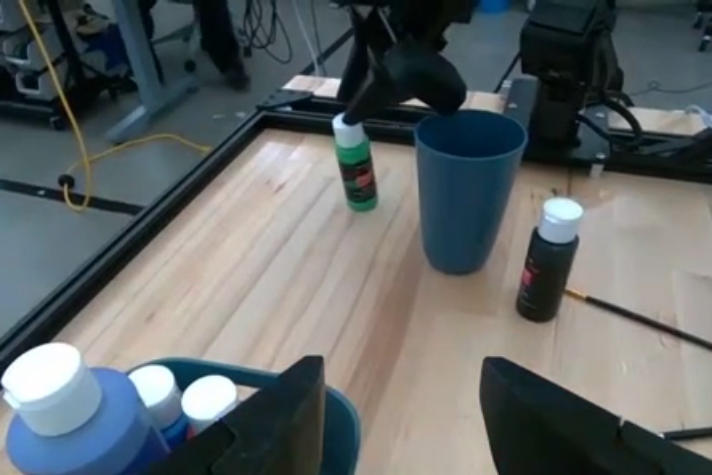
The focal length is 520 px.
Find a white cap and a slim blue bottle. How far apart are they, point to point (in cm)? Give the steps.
White cap: at (53, 392), depth ≈ 17.8 cm
Slim blue bottle: at (85, 435), depth ≈ 19.1 cm
Offset in the image plane ≈ 1.9 cm
Depth offset = 19.1 - 17.8 = 1.3 cm
Total distance = sqrt(offset in the image plane^2 + depth offset^2) = sqrt(1.9^2 + 1.3^2) = 2.3 cm
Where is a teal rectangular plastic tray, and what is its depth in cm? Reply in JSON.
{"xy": [342, 424], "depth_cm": 27.6}
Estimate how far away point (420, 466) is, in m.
0.330
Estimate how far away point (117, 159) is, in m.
2.411
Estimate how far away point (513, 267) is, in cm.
46.8
